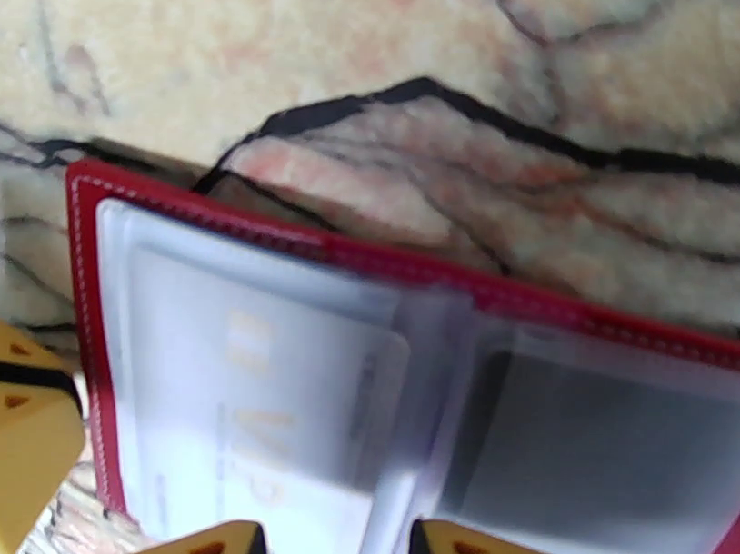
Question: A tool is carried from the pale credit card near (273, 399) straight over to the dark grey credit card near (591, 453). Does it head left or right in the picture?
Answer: right

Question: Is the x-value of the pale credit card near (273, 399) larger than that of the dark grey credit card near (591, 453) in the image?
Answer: no

